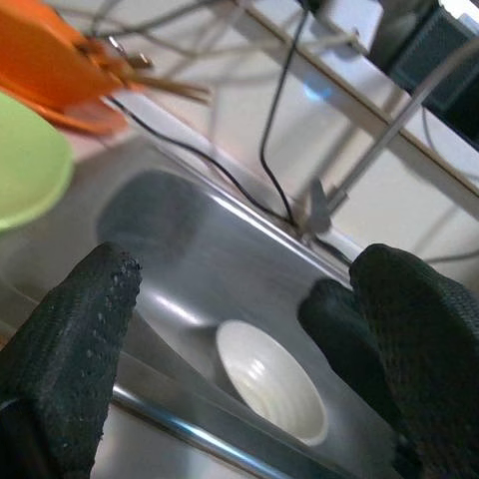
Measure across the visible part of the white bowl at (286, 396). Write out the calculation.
True size ≈ 16.9 cm
Edge pixels: (218, 329), (326, 436)
Apparent size = √((326 − 218)² + (436 − 329)²) = 152 px
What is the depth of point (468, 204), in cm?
60.5
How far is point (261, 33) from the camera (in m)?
0.524
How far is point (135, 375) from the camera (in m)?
0.141
